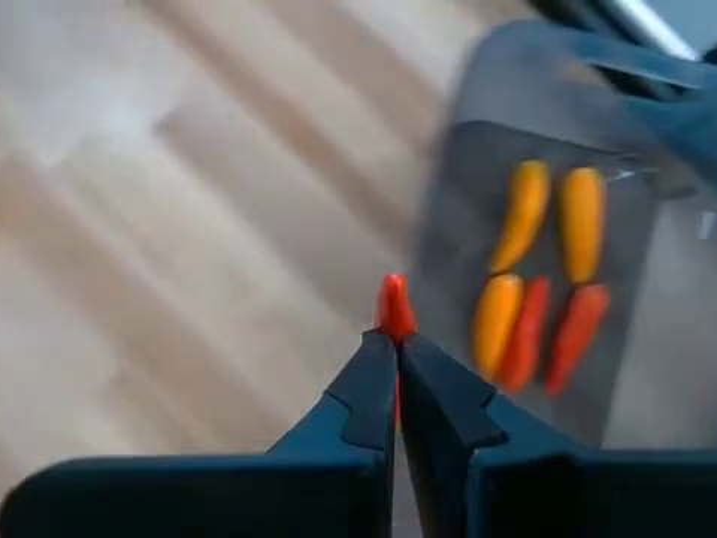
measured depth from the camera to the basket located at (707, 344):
0.26 m
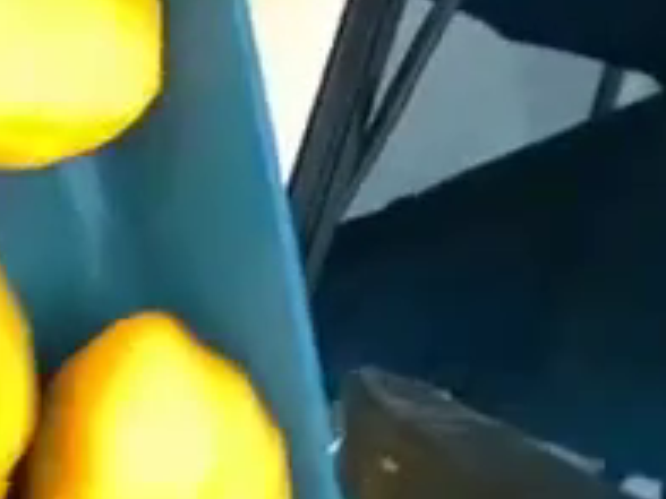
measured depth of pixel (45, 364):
0.24 m
